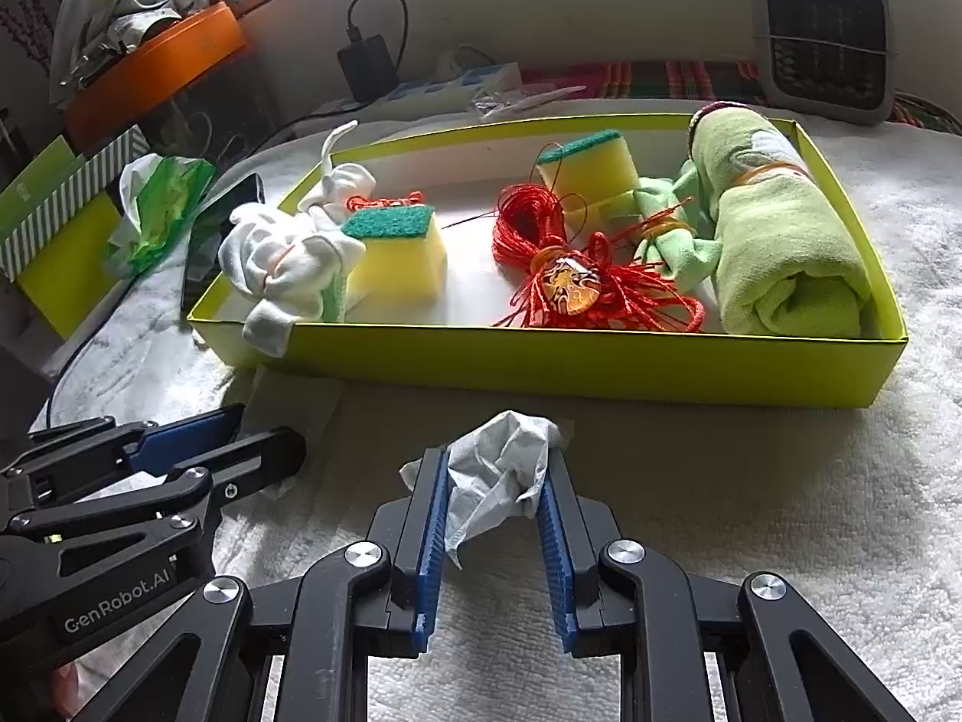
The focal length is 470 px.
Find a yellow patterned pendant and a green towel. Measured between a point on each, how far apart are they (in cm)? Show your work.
Yellow patterned pendant: pixel (569, 285), depth ≈ 16.2 cm
Green towel: pixel (790, 275), depth ≈ 11.5 cm
Offset in the image plane ≈ 5.9 cm
Depth offset = 16.2 - 11.5 = 4.7 cm
Distance = sqrt(offset in the image plane^2 + depth offset^2) = sqrt(5.9^2 + 4.7^2) = 7.5 cm
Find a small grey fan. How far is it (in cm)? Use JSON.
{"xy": [824, 29], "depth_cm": 21.3}
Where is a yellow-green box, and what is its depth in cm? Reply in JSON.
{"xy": [709, 367], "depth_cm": 12.2}
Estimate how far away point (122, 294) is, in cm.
36.3
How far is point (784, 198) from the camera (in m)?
0.130
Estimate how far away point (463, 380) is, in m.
0.158
